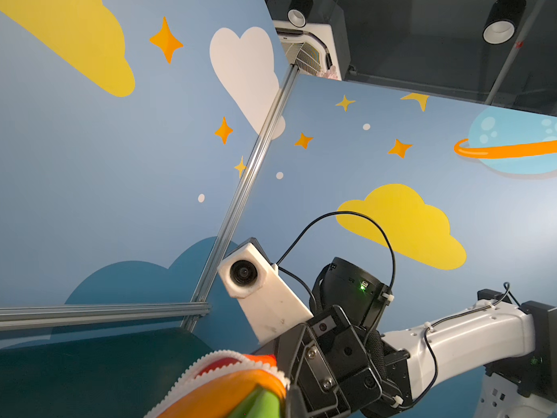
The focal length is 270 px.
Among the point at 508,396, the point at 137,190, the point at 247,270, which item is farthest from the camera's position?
the point at 137,190

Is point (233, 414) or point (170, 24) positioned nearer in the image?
point (233, 414)

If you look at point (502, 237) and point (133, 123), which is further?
point (502, 237)

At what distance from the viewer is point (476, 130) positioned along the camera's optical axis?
0.72 meters

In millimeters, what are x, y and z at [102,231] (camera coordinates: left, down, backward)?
(367, 47, -561)

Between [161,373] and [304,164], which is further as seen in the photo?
[304,164]

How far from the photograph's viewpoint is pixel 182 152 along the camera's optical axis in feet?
2.23

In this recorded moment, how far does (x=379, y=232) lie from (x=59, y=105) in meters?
0.73

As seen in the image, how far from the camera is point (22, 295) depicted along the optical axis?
46.4cm

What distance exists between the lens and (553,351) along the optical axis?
0.30 metres

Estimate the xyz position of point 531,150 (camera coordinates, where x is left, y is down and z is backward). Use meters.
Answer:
(-0.605, -0.127, -0.668)

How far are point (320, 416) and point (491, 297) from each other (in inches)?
13.90

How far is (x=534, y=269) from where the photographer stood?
611mm

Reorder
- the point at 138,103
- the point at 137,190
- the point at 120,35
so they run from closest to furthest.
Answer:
the point at 120,35
the point at 138,103
the point at 137,190

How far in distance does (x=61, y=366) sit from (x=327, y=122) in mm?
870

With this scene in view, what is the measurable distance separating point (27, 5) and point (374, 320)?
576 millimetres

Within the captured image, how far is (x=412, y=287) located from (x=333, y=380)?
61.8cm

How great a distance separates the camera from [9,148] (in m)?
0.41

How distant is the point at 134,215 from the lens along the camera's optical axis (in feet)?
2.02

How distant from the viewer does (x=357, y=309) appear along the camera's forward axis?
254 millimetres

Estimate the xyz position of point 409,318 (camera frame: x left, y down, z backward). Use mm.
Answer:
(-344, 272, -679)

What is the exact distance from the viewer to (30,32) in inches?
15.99

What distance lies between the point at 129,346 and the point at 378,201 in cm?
74.5
